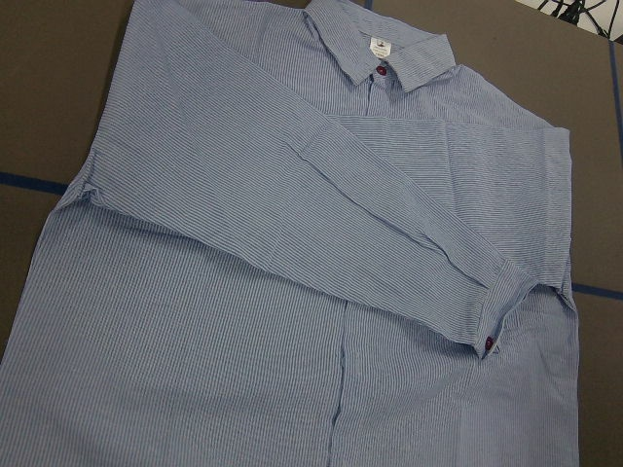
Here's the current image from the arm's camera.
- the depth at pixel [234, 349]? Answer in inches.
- 15.3 in
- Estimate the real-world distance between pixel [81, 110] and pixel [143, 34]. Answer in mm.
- 99 mm
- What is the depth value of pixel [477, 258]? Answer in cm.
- 48.5 cm
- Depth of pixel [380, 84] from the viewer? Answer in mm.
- 513 mm
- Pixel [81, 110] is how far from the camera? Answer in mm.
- 399 mm
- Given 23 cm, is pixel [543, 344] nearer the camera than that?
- no
